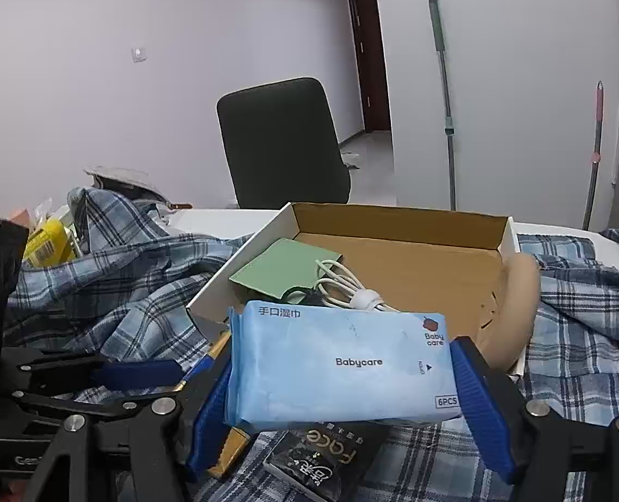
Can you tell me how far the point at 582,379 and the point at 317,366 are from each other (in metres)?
0.205

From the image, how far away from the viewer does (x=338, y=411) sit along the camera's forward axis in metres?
0.086

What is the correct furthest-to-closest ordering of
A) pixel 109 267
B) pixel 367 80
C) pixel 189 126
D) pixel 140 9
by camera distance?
pixel 367 80 > pixel 189 126 > pixel 140 9 > pixel 109 267

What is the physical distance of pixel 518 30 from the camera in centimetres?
82.5

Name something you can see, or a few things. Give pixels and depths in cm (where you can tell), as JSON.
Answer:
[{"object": "chair", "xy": [283, 145], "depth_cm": 103.7}, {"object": "cardboard box", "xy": [504, 227]}]

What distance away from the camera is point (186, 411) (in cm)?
7.6

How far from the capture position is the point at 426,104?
3.830ft

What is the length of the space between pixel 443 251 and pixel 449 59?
107.9 centimetres

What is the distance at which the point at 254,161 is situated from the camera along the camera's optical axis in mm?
1068

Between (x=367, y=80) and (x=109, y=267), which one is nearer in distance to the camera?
(x=109, y=267)

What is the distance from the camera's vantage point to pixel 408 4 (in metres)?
0.979

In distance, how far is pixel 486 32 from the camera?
0.893 m

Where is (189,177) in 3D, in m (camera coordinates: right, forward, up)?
(-0.772, 2.013, 0.464)

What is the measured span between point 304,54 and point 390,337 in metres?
3.306

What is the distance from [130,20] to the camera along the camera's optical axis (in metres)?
1.334

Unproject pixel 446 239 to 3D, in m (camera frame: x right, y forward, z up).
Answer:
(0.138, 0.319, 0.012)

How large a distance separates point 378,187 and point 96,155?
6.552 feet

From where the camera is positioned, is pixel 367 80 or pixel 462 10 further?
pixel 367 80
